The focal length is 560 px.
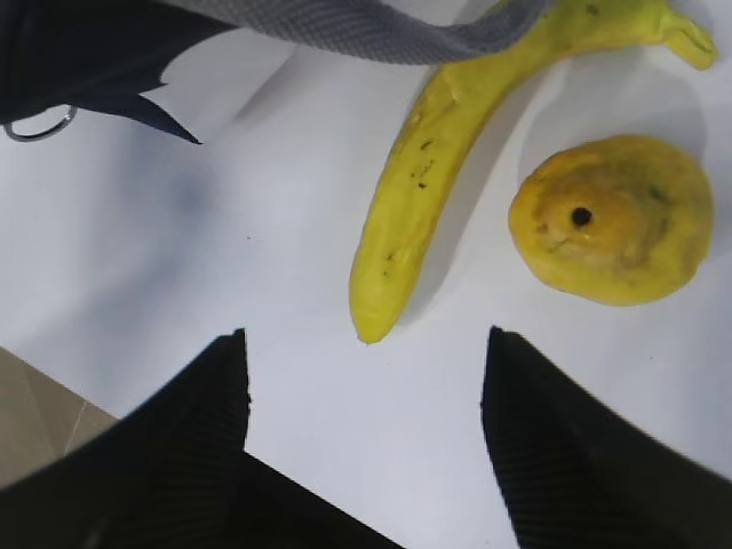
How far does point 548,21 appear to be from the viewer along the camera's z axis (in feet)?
0.725

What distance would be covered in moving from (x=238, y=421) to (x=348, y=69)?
0.657 feet

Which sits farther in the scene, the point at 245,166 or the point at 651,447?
the point at 245,166

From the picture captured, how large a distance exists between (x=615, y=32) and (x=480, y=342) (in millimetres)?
148

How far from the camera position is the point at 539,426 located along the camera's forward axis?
0.089 meters

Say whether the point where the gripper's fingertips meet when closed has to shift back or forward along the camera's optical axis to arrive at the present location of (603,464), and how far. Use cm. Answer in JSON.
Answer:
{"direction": "back", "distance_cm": 4.9}

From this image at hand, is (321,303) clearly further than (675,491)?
Yes

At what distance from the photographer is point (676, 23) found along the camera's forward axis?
222 mm

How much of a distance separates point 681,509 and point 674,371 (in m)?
0.226

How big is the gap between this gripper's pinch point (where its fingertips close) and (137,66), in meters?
0.103

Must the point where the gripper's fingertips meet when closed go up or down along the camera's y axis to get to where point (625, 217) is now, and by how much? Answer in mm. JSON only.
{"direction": "up", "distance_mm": 37}

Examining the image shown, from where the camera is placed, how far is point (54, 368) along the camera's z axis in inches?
13.34

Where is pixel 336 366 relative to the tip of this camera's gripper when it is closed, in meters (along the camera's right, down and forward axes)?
(-0.016, 0.034, 0.174)

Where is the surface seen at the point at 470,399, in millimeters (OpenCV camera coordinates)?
(51, 73, 283)

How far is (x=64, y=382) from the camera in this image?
0.338 meters

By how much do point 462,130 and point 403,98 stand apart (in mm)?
48

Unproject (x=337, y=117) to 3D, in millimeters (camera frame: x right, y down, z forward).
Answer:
(-15, -67, 274)

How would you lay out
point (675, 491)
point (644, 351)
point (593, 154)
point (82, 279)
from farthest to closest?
point (82, 279) → point (644, 351) → point (593, 154) → point (675, 491)

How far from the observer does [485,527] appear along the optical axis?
291mm

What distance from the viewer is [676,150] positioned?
0.698 feet

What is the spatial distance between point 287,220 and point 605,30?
16.6 cm

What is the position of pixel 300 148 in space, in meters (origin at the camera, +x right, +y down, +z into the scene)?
(-0.034, -0.053, 0.281)

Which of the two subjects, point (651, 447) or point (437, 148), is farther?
point (437, 148)

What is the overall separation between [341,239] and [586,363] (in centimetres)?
13.2

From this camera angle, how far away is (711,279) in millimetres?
250

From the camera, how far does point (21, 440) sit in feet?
4.555

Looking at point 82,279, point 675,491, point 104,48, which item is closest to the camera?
point 675,491
